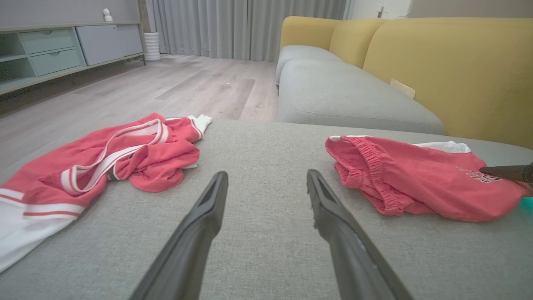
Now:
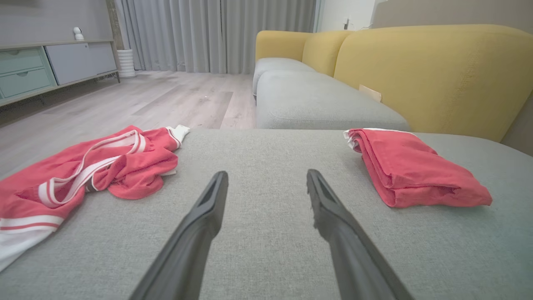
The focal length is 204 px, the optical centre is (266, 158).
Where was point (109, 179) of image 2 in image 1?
[131, 169]
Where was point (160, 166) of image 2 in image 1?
[182, 159]
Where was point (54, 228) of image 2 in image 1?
[74, 217]
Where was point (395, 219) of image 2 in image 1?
[431, 238]
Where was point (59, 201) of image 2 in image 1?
[80, 188]
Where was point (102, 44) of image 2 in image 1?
[130, 26]
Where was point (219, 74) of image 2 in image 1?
[242, 61]
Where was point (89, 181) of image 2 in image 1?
[111, 170]
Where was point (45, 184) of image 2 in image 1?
[67, 171]
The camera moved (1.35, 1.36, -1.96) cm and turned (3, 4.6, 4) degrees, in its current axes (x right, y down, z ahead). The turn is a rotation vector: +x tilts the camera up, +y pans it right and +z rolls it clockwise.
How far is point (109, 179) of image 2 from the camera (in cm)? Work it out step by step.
Match in image 1: (131, 169)
Lens distortion: small
Corrected for the turn = (131, 169) rotated by (-3, -4.6, -4) degrees = (107, 191)
Parallax in y = 191 - 179 = 12 px
Pixels from centre = 191 - 158 = 33 px
Depth = (focal length * move down - pixels from centre * move ahead) / parallax = (204 * 1.36 - 33 * (-1.96)) / 12 = (277.44 - (-64.68)) / 12 = 342.12 / 12 = 28.5 cm
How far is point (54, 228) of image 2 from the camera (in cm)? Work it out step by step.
Match in image 1: (74, 217)
Lens distortion: too large to triangulate
Depth ≈ 21.9 cm
